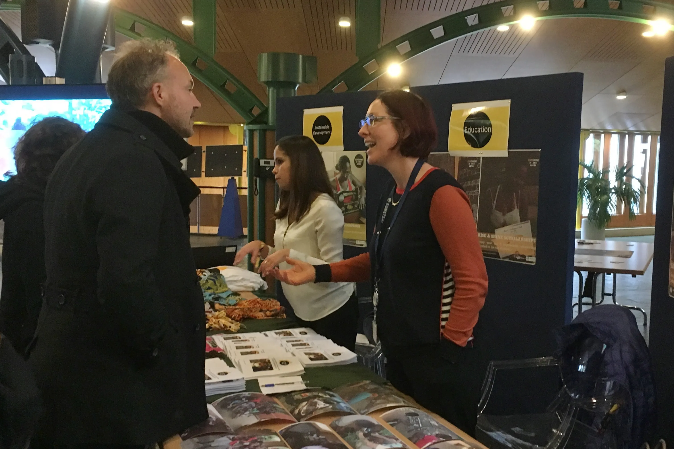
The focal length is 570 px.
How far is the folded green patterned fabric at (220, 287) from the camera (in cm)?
296.7
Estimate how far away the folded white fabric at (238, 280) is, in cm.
331.1
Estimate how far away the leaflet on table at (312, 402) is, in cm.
156.7
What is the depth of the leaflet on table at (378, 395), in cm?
165.5
